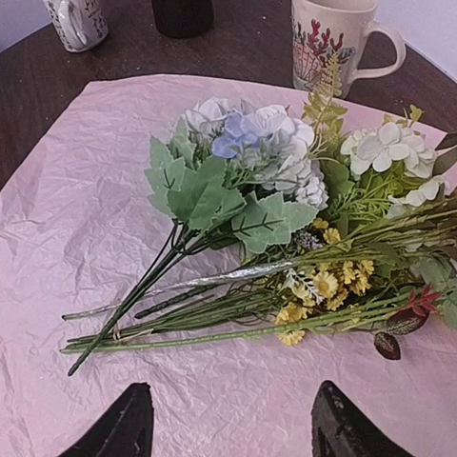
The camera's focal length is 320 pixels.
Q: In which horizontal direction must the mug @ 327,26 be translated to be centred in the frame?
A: left
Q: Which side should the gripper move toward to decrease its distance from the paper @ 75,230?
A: left
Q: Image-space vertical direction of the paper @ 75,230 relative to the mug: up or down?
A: down
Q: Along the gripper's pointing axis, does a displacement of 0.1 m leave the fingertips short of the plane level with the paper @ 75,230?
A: yep
